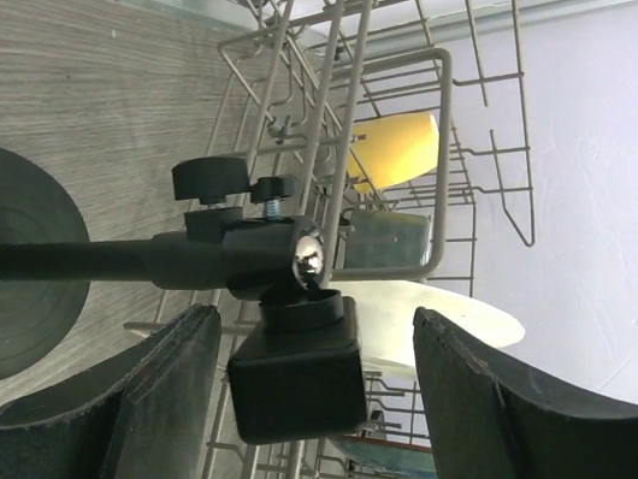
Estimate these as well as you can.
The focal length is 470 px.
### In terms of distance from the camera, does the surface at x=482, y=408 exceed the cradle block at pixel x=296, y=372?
no

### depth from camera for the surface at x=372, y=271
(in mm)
219

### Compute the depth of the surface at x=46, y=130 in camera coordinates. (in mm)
263

